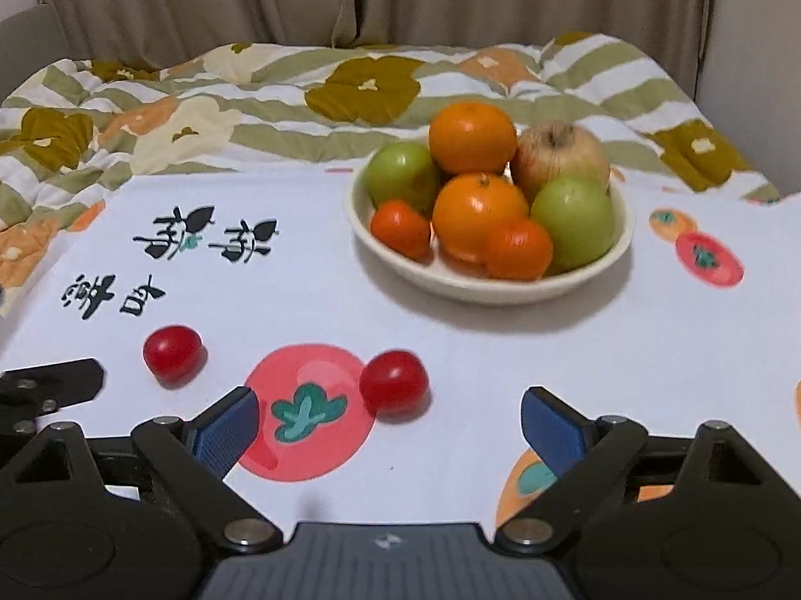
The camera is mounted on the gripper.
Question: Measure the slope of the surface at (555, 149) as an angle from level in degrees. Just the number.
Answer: 17

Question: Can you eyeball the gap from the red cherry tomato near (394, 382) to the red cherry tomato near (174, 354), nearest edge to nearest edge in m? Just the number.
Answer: 0.096

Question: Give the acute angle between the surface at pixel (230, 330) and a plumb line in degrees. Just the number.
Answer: 90

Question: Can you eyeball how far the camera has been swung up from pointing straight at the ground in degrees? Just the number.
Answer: 44

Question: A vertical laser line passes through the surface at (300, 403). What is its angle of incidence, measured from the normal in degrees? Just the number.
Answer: 0

